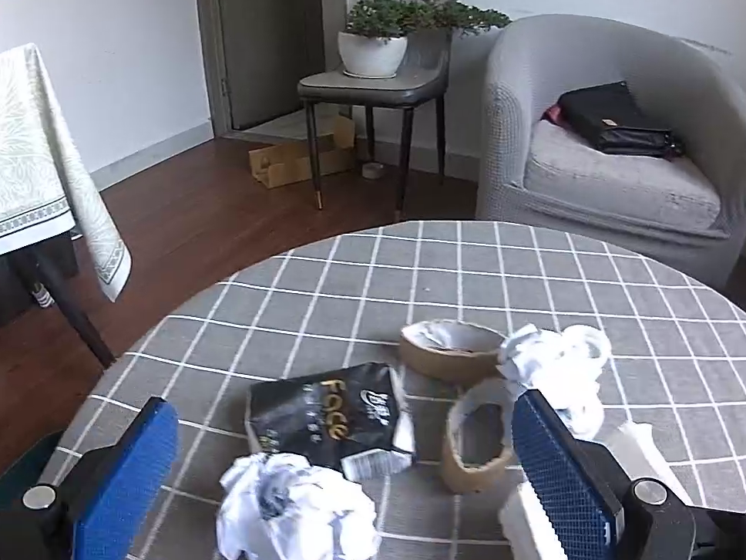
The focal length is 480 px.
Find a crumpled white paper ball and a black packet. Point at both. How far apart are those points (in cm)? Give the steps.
Crumpled white paper ball: at (298, 517), depth ≈ 14.8 cm
Black packet: at (330, 417), depth ≈ 21.5 cm
Difference across the image ≈ 1.9 cm
Depth difference = 21.5 − 14.8 = 6.7 cm
Straight-line distance = √(difference across the image² + depth difference²) = √(1.9² + 6.7²) = 7.0 cm
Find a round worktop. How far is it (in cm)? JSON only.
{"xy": [730, 440], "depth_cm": 18.6}
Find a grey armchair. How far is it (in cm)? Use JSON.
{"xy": [614, 183], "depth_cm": 88.8}
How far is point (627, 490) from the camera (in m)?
0.069
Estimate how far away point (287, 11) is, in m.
2.454
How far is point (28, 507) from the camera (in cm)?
6.2
